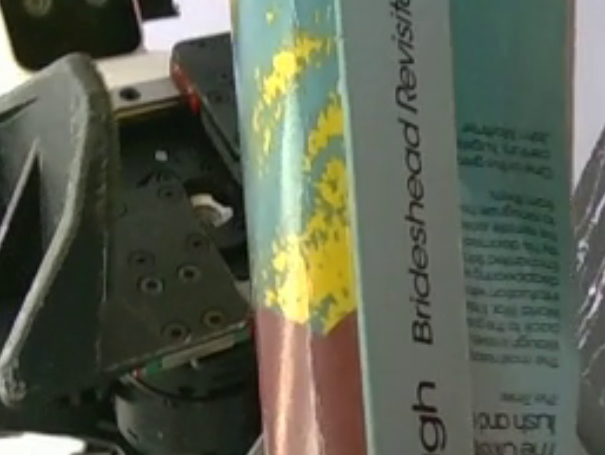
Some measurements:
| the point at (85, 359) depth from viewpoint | 20.0 cm |
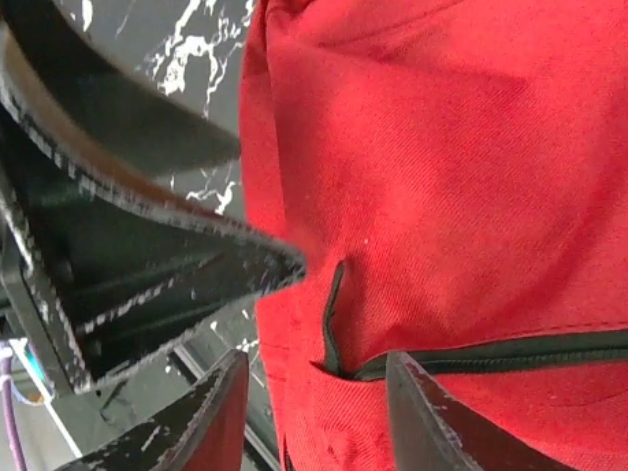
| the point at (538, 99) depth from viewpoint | 20.9 cm |
